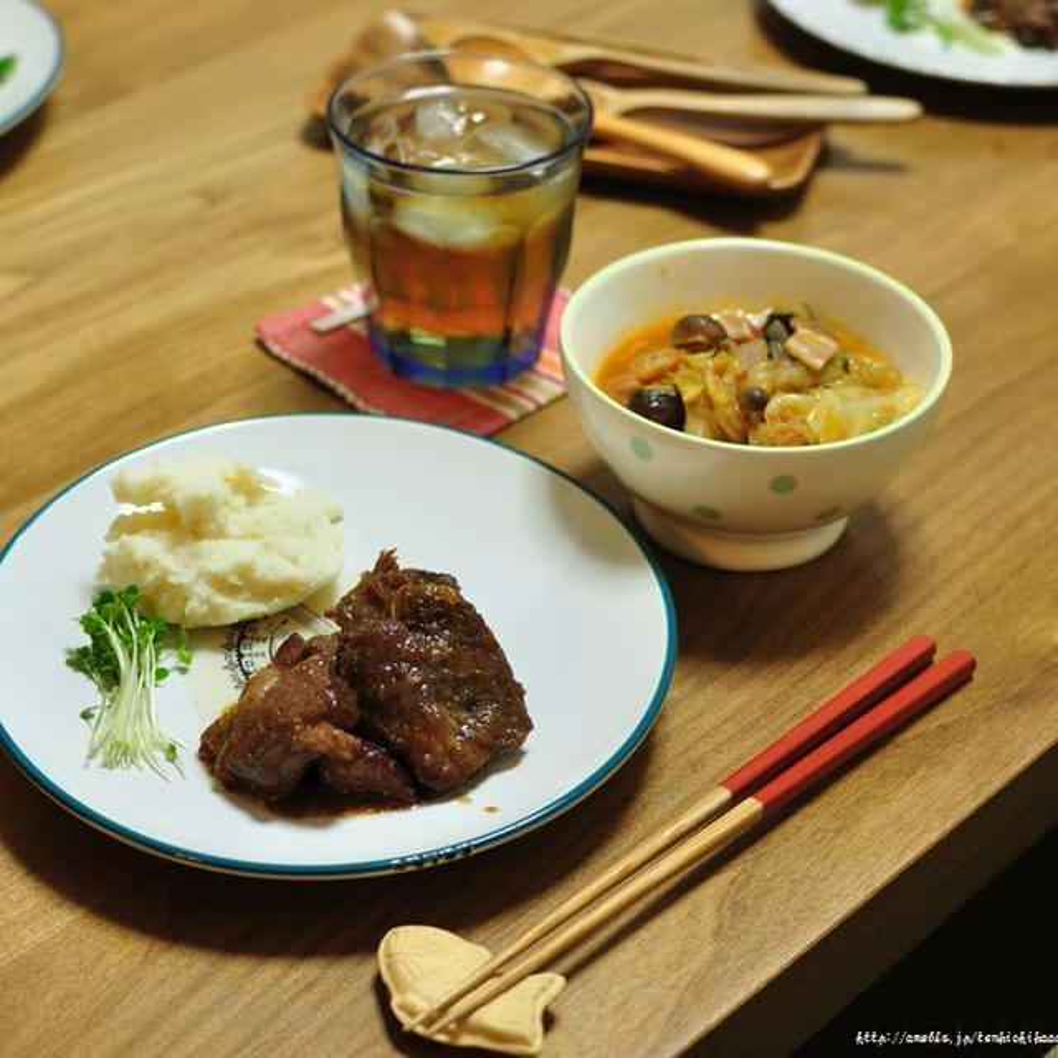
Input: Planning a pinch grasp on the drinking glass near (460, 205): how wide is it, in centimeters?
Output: Roughly 8.2cm
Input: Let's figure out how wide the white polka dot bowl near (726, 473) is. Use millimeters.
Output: Roughly 121mm
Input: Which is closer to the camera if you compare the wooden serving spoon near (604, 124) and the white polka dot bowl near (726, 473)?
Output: The white polka dot bowl
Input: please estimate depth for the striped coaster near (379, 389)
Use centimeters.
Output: Roughly 79.9cm
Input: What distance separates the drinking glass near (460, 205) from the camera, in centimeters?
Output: Roughly 76.2cm
